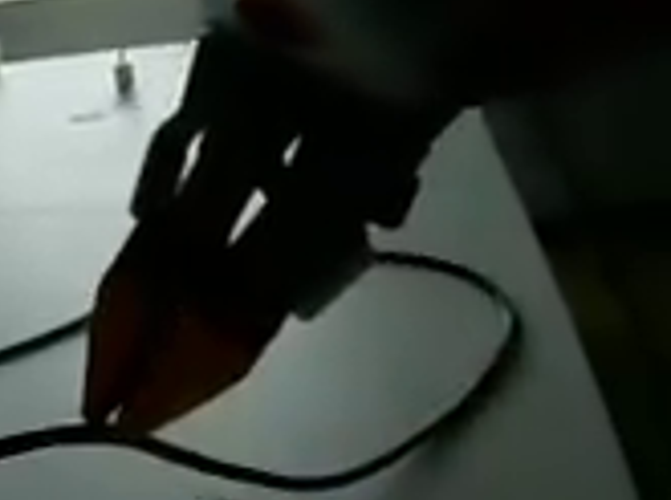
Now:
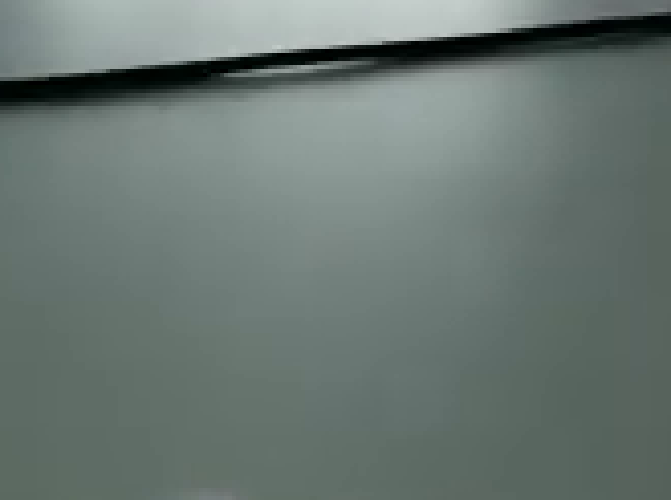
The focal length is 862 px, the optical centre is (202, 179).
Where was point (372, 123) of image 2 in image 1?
out of view
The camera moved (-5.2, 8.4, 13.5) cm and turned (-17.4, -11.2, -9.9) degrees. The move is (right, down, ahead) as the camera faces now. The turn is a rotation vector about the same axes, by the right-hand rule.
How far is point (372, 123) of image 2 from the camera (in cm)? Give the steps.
Same point in image 1: out of view, so can't triangulate
Depth ≈ 27.3 cm
